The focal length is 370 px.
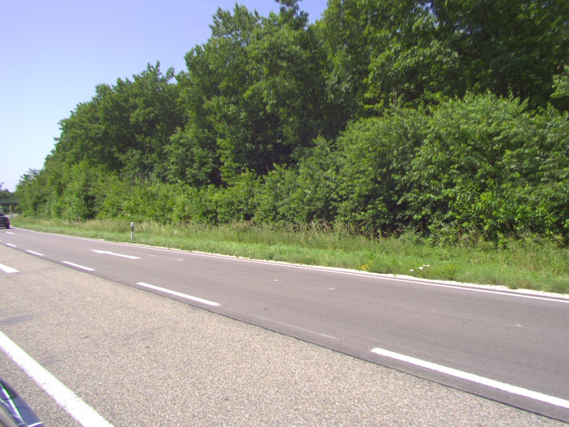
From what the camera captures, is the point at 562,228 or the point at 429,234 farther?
the point at 429,234

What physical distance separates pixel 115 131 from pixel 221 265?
168 ft

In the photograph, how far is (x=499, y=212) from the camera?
10.6 metres

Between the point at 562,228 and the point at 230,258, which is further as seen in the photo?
the point at 230,258

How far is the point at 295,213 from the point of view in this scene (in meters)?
17.1

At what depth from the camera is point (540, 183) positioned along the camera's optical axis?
34.1ft

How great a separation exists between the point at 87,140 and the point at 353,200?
2073 inches

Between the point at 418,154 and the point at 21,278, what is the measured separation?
12.9 metres

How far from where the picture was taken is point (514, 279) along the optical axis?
7.29 meters

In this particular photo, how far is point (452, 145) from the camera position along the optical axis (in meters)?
12.4

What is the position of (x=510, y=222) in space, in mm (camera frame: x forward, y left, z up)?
(10306, -6482, -260)

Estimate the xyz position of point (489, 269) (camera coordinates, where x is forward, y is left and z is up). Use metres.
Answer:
(8.26, -4.70, -1.24)

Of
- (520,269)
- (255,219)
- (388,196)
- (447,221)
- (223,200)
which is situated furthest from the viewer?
(223,200)

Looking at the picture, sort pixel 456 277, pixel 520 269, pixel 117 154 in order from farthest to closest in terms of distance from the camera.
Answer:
pixel 117 154 > pixel 520 269 > pixel 456 277

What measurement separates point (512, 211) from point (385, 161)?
502 cm

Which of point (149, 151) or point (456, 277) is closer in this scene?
point (456, 277)

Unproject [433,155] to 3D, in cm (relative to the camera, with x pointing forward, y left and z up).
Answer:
(1208, -498, 189)

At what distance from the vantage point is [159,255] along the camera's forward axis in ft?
46.6

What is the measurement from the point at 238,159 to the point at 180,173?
704 cm

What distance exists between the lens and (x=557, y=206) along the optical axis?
935 cm

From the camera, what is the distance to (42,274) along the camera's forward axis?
32.5 ft

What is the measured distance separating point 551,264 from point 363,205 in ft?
22.4

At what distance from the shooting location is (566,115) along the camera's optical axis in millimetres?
10823
